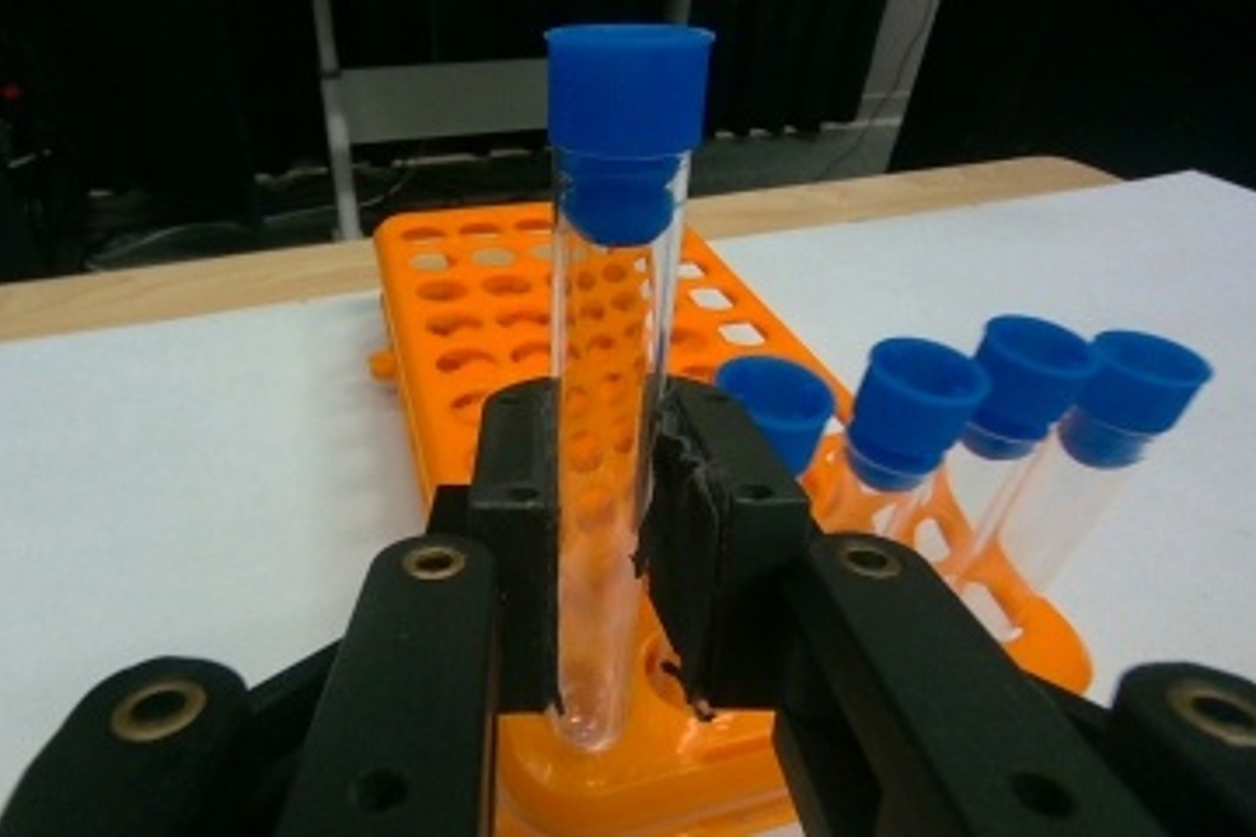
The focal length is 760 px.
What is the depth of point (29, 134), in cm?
147.9
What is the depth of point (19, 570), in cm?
21.9
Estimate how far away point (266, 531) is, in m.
0.23
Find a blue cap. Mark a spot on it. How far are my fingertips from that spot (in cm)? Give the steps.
Where the fingertips would meet: at (598, 470), depth ≈ 11.4 cm
Blue cap: at (922, 392), depth ≈ 10.3 cm
Forward = object depth - fingertip depth = 10.3 - 11.4 = -1.1 cm
Right of the fingertips ≈ 4.4 cm
Down from the fingertips ≈ -1.1 cm
Distance = √(forward² + right² + down²) = √((-1.1)² + 4.4² + (-1.1)²) = 4.7 cm
